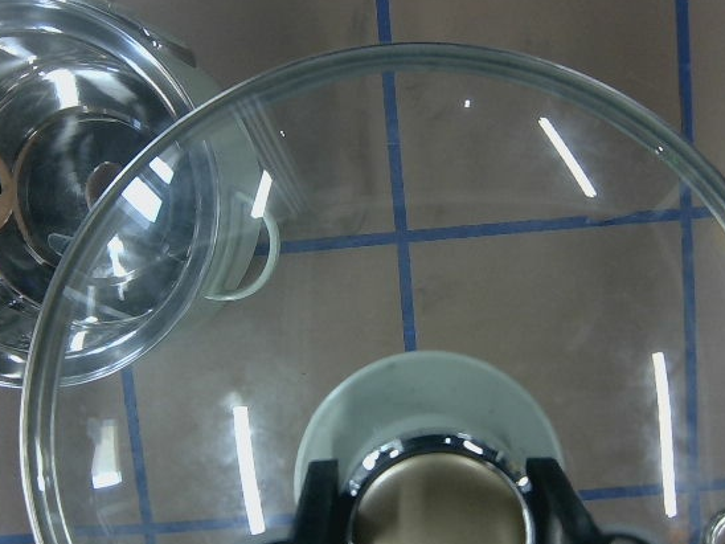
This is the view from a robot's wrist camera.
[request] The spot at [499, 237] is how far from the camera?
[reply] 19.6 inches
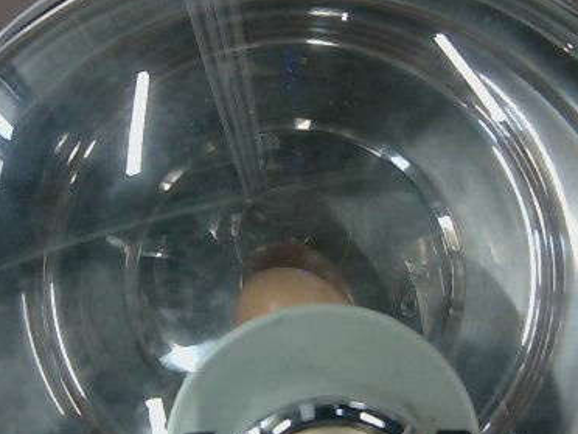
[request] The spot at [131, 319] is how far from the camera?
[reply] 10.3 inches
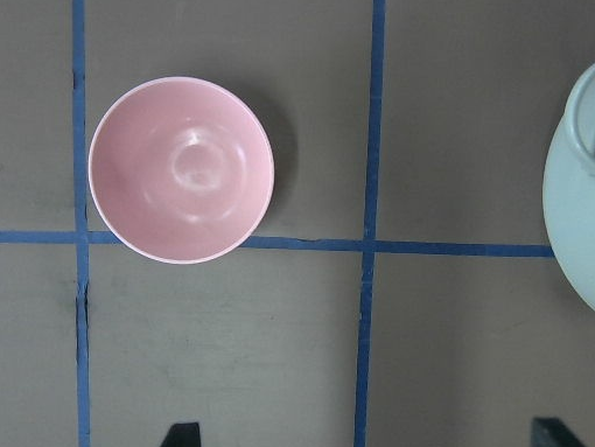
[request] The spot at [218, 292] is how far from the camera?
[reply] 17.9 inches
